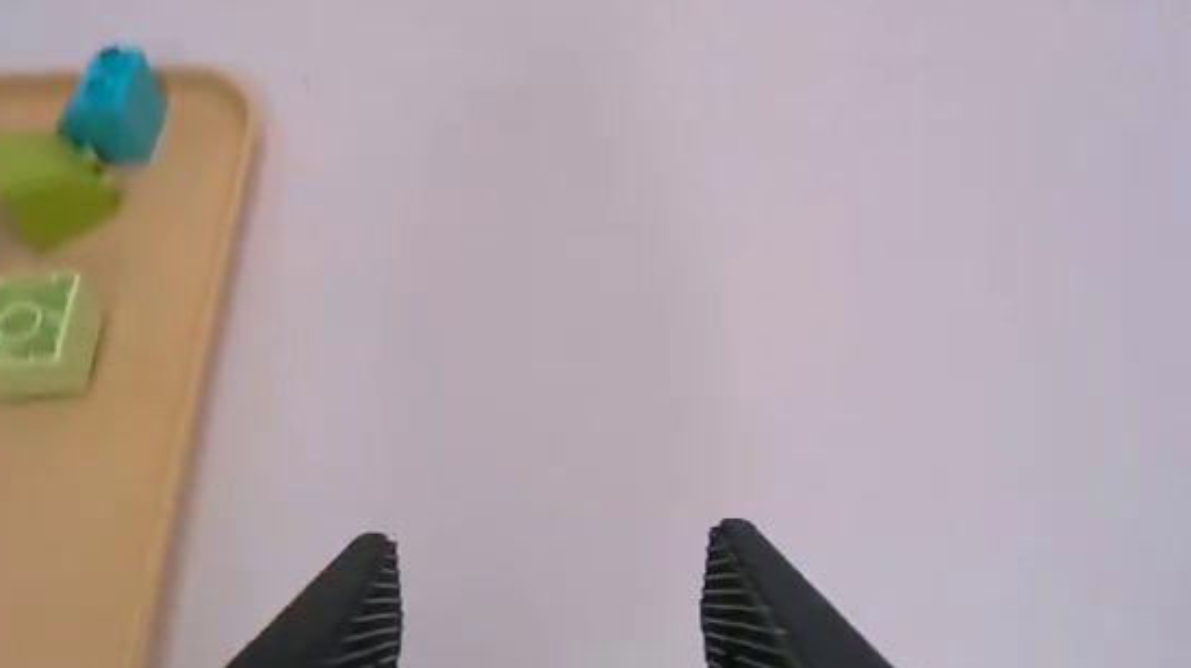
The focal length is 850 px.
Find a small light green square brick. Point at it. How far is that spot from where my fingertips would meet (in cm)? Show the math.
Where the fingertips would meet: pixel (554, 573), depth ≈ 9.5 cm
Small light green square brick: pixel (31, 335), depth ≈ 24.7 cm
Ahead = object depth − fingertip depth = 24.7 − 9.5 = 15.2 cm
Right of the fingertips ≈ -15.3 cm
Down from the fingertips ≈ -1.4 cm
Straight-line distance = √(ahead² + right² + down²) = √(15.2² + (-15.3)² + (-1.4)²) = 21.6 cm
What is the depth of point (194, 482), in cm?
24.8
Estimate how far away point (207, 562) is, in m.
0.234
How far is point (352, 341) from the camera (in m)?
0.276
